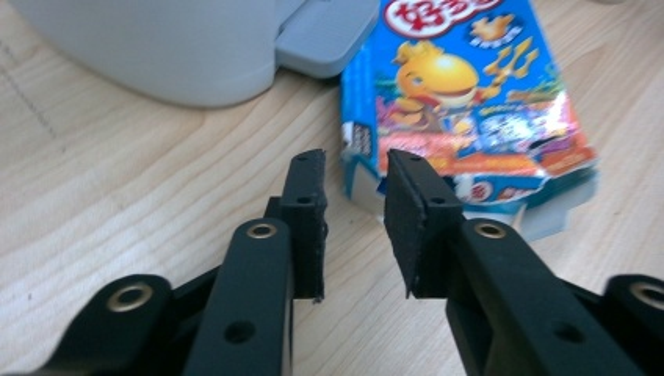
Comparing the foot pedal at (329, 39) and the point at (85, 295), the more distant object is the foot pedal at (329, 39).
Relative to the camera, the point at (343, 22) sits at a depth of 18.4 cm.
Of the point at (393, 317) and the point at (542, 36), the more remote from the camera is the point at (542, 36).
Of the point at (492, 50) and the point at (57, 339), the more distant from the viewpoint is the point at (492, 50).
The distance from the camera to the point at (47, 25) is 17.6 cm.
